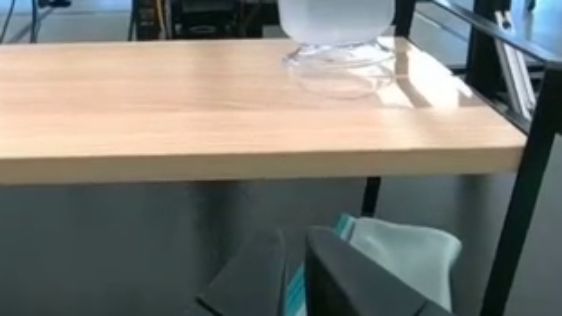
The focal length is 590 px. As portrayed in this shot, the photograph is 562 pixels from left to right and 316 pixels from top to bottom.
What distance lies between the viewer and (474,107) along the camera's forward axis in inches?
10.90

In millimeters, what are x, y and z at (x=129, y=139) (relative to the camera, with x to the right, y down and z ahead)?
(-62, -7, 236)

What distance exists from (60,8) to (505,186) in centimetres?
101.6

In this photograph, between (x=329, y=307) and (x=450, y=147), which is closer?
(x=329, y=307)

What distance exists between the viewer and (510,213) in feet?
0.807

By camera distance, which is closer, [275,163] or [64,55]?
[275,163]

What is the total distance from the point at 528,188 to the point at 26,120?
0.216 meters

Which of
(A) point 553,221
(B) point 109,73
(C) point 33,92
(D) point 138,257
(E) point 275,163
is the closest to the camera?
(E) point 275,163

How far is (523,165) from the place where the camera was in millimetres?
236

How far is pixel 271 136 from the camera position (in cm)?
24.3

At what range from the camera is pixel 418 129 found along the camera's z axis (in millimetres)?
251

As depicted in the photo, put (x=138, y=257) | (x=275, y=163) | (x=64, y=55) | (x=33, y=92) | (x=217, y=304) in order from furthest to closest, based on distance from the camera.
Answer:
1. (x=138, y=257)
2. (x=64, y=55)
3. (x=33, y=92)
4. (x=275, y=163)
5. (x=217, y=304)

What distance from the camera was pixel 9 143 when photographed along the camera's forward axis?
0.230 m

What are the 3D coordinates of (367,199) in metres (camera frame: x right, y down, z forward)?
(0.069, 0.034, 0.480)

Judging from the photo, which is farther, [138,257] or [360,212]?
[360,212]

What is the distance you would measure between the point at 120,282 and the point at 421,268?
0.647 ft

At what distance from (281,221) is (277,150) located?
0.768 feet

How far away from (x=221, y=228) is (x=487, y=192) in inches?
8.97

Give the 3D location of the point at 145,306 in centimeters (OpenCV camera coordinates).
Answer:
(-8.6, 9.3, 36.4)

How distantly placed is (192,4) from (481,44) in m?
0.372

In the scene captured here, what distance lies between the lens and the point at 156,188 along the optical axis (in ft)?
1.656

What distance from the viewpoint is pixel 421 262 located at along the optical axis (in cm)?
38.2

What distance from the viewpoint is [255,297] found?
0.075m
